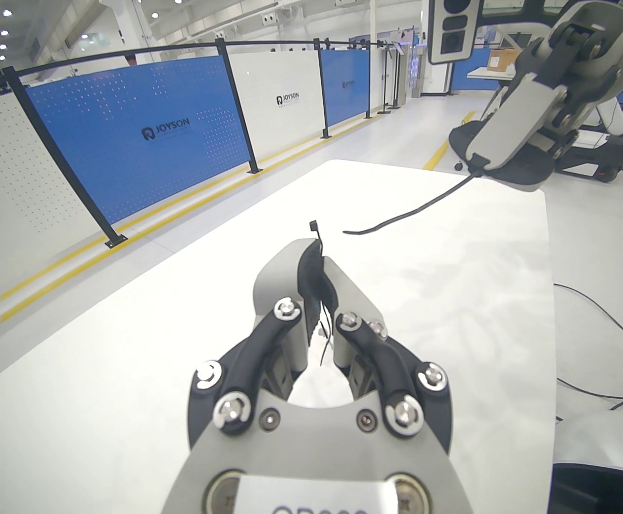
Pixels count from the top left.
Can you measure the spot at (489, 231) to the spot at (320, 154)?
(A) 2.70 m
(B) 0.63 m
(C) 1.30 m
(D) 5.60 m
A

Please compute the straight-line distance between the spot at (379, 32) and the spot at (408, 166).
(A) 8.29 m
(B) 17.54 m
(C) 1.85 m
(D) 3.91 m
D

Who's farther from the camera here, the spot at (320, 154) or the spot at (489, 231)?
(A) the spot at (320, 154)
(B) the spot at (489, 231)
A

